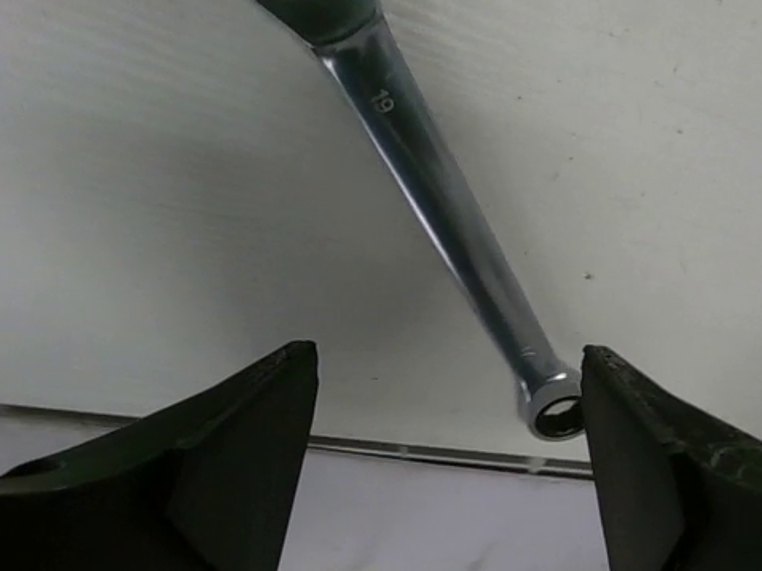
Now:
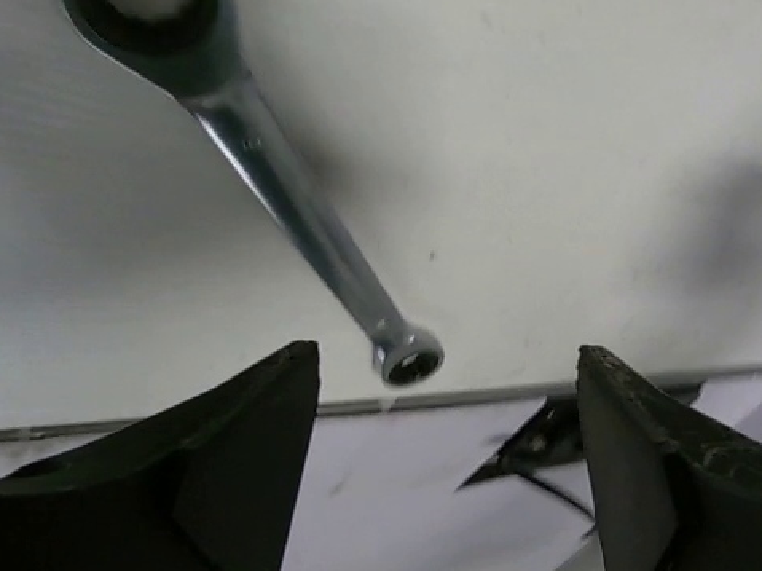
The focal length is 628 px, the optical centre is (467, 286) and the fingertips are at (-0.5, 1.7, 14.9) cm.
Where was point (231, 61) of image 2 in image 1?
[365, 2]
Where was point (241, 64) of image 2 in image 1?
[375, 6]
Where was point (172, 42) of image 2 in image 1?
out of view
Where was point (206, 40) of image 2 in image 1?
out of view
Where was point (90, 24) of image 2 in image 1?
out of view
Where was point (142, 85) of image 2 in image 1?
[272, 26]
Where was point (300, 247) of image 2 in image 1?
[440, 242]
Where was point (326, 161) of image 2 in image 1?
[474, 148]
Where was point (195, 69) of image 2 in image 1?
[325, 9]
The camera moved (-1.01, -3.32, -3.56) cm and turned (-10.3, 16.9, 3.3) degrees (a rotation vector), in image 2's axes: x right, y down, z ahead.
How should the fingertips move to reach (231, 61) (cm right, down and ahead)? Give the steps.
Same point in image 1: (365, 2)
Lens distortion: small
Without the rotation = (365, 2) rotated by (10.3, -16.9, -3.3) degrees = (109, -177)
Shift in y = -177 - 61 = -238 px
Pixels from centre = -177 - 286 = -463 px
Depth = (focal length * move down - pixels from centre * move ahead) / shift = (628 * (-3.32) - (-463) * (-3.56)) / (-238) = (-2084.96 - 1648.28) / (-238) = -3733.24 / (-238) = 15.7 cm
Right of the camera = (x - centre x) * depth / focal length = (231 - 467) * 15.7 / 628 = -5.9 cm
Down from the camera = (y - centre y) * depth / focal length = (61 - 286) * 15.7 / 628 = -5.6 cm
From the fingertips = (right, down, depth) - fingertips = (-5.9, -5.6, 15.7) - (-0.5, 1.7, 14.9) = (-5.4, -7.3, 0.8) cm
Between the fingers? no
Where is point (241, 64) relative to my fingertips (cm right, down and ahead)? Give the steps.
Same point in image 1: (375, 6)
Lens distortion: small
Without the rotation = (375, 6) rotated by (10.3, -16.9, -3.3) degrees = (123, -170)
Shift in y = -170 - 64 = -234 px
Pixels from centre = -170 - 286 = -456 px
Depth = (focal length * move down - pixels from centre * move ahead) / shift = (628 * (-3.32) - (-456) * (-3.56)) / (-234) = (-2084.96 - 1623.36) / (-234) = -3708.32 / (-234) = 15.8 cm
Right of the camera = (x - centre x) * depth / focal length = (241 - 467) * 15.8 / 628 = -5.7 cm
Down from the camera = (y - centre y) * depth / focal length = (64 - 286) * 15.8 / 628 = -5.6 cm
From the fingertips = (right, down, depth) - fingertips = (-5.7, -5.6, 15.8) - (-0.5, 1.7, 14.9) = (-5.2, -7.3, 0.9) cm
Between the fingers? no
